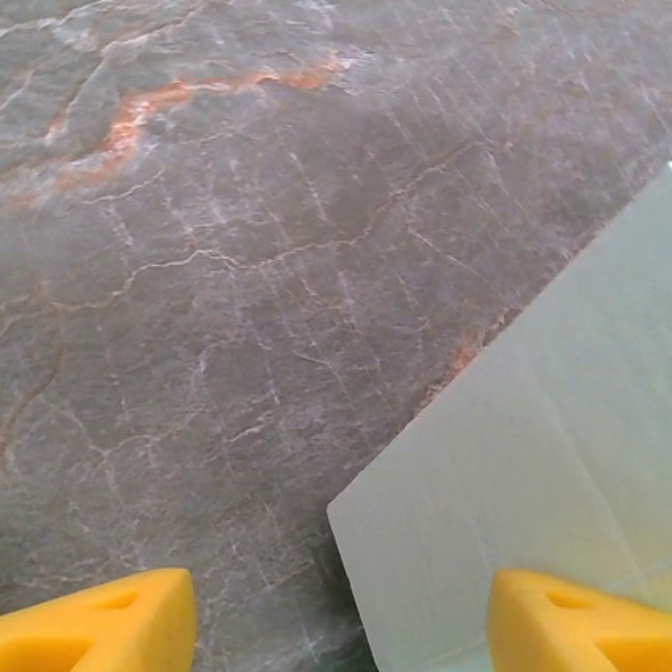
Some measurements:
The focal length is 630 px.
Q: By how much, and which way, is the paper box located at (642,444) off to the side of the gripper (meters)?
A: 0.038 to the right
